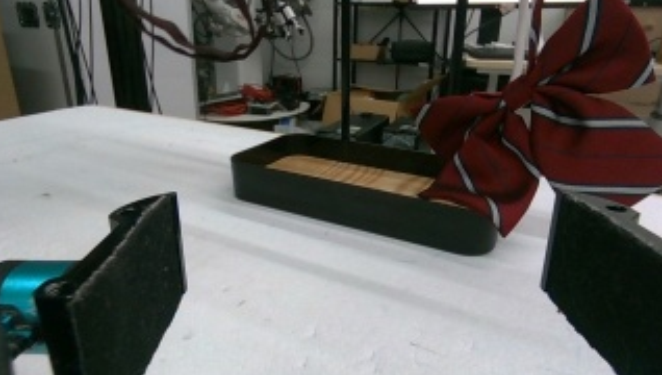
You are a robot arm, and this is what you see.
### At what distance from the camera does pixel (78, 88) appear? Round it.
1.3 metres

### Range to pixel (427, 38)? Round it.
3.1 metres

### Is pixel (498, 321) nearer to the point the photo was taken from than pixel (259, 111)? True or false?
true

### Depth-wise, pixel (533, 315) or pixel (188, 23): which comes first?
pixel (533, 315)

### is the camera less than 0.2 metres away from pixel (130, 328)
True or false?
true

